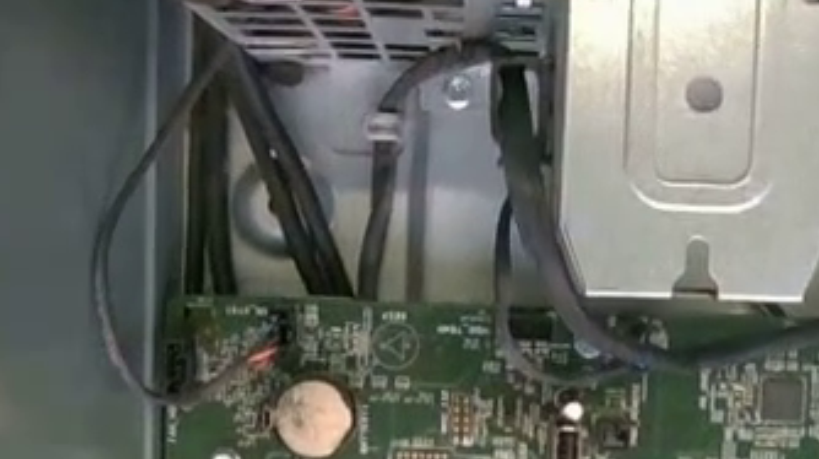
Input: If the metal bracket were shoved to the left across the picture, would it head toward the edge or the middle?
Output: the middle
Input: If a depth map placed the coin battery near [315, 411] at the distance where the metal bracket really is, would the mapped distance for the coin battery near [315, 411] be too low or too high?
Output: too low
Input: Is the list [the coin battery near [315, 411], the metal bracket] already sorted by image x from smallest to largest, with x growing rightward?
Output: yes
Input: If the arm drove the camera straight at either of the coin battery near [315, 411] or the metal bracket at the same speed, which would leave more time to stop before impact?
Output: the coin battery
